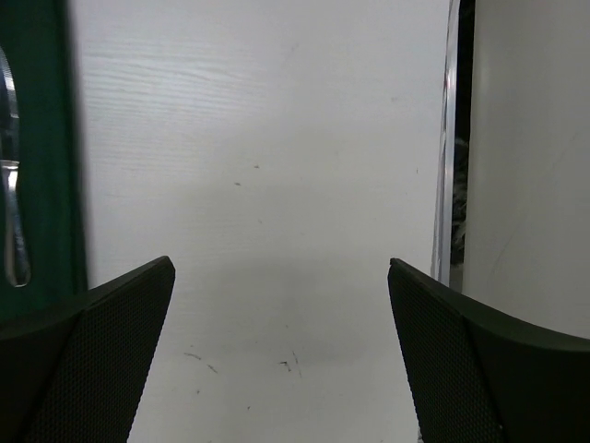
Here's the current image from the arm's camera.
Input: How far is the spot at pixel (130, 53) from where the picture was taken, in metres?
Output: Estimated at 0.283 metres.
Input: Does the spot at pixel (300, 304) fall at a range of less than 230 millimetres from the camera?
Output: no
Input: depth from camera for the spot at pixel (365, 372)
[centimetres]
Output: Looks like 36.6 centimetres.
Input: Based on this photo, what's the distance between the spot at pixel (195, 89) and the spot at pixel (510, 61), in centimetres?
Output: About 28.8 centimetres apart.
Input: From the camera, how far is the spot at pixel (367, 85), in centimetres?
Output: The depth is 32.3 centimetres.
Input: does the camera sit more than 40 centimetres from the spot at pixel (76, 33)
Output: no
